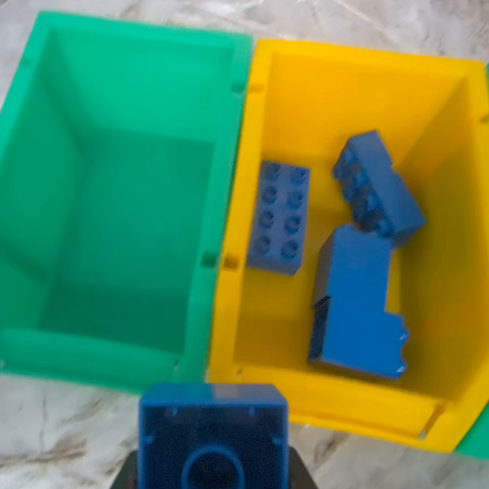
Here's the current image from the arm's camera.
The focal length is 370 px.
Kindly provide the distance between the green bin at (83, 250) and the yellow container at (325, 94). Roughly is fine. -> About 17cm
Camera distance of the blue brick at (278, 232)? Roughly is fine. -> About 22cm
